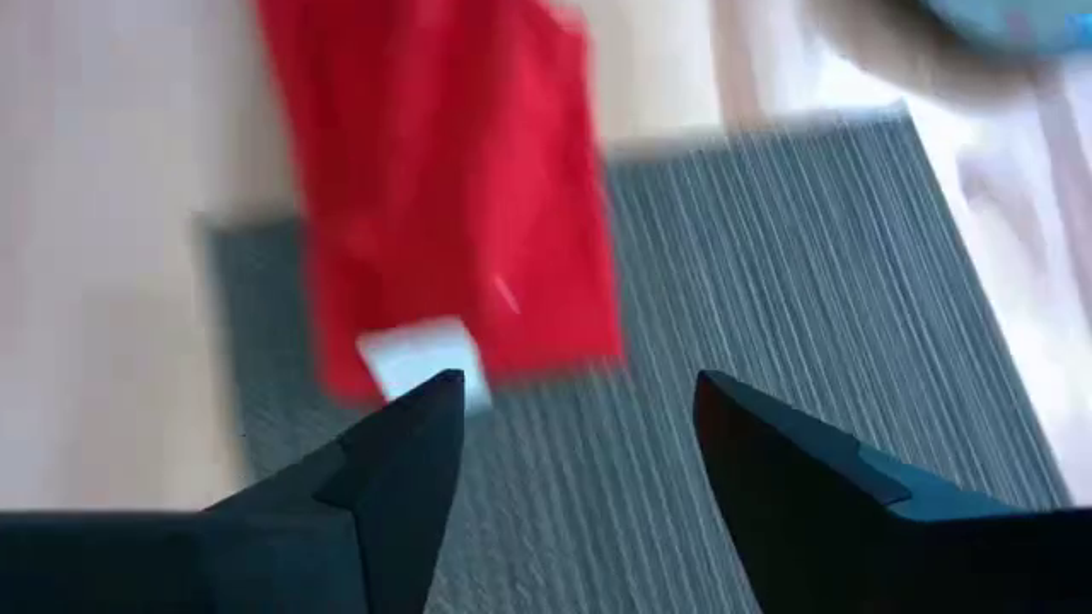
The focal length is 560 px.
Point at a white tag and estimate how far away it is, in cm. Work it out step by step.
Pixel: (430, 347)
Edges: (377, 382), (479, 359)
Span in pixels = √((479 − 377)² + (382 − 359)²) = 105 px
Actual span ≈ 3.9 cm
Depth = focal length × actual span ÷ span in pixels = 560 × 3.9 ÷ 105 = 20.8 cm
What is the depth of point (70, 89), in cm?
23.7
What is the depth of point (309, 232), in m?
0.231
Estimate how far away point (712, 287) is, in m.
0.268
